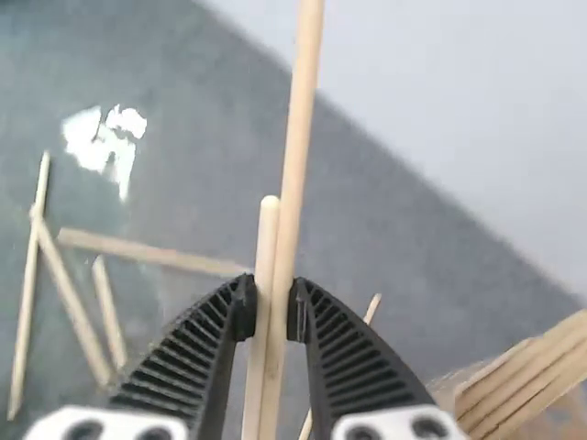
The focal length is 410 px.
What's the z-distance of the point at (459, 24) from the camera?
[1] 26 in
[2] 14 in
2
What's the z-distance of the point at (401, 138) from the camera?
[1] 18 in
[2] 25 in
1
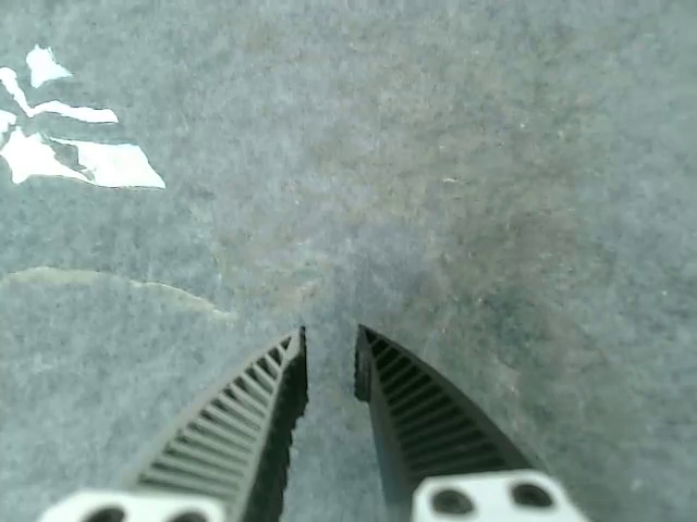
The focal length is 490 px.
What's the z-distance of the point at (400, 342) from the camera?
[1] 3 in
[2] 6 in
2
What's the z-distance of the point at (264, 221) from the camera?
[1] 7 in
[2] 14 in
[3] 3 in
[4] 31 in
1
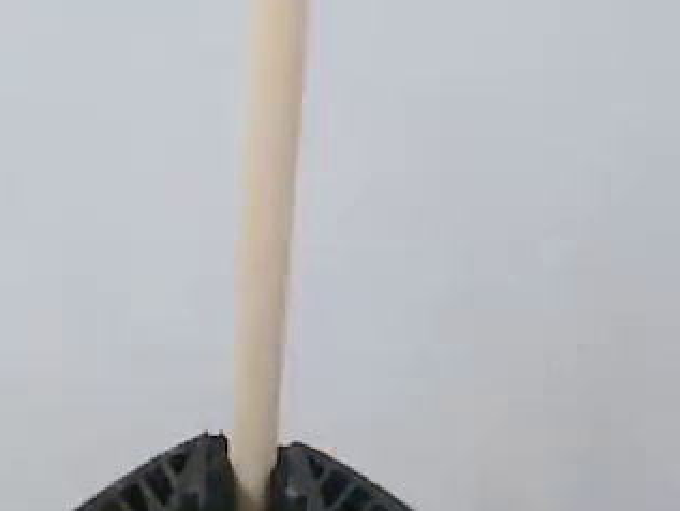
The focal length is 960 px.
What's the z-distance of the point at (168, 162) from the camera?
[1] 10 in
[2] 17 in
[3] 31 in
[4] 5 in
2
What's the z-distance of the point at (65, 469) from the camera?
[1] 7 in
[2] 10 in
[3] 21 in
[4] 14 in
3
